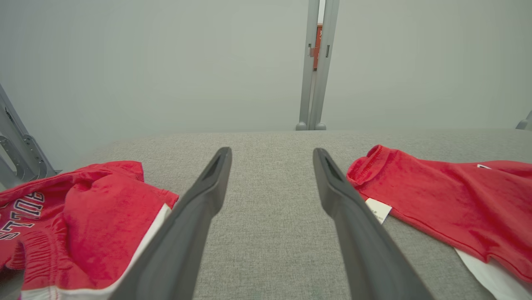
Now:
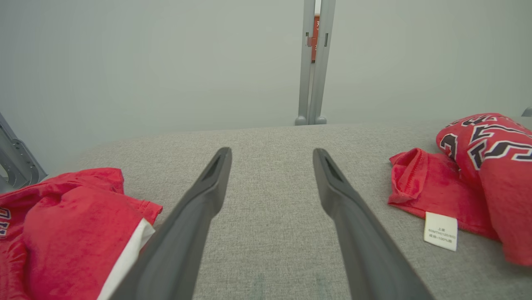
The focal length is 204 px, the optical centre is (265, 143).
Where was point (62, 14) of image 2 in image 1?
[81, 19]
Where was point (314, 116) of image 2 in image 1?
[314, 123]
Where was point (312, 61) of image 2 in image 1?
[314, 69]
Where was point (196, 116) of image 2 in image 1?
[201, 119]
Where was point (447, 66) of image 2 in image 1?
[442, 79]
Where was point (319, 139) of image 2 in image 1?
[317, 143]
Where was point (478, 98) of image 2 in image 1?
[472, 110]
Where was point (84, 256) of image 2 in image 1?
[117, 231]
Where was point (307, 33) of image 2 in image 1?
[310, 44]
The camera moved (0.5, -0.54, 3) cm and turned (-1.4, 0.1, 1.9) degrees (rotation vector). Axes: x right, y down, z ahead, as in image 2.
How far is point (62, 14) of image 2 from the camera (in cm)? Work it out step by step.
Match in image 1: (81, 19)
Lens distortion: too large to triangulate
Depth by eye ≈ 50.3 cm
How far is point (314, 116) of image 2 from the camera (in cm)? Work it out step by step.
Match in image 1: (314, 123)
Lens distortion: small
Corrected for the turn = (314, 123) rotated by (1.4, -0.1, -1.9) degrees = (313, 116)
Shift in x = 313 − 314 = -1 px, too small to triangulate
Depth by eye ≈ 71.5 cm
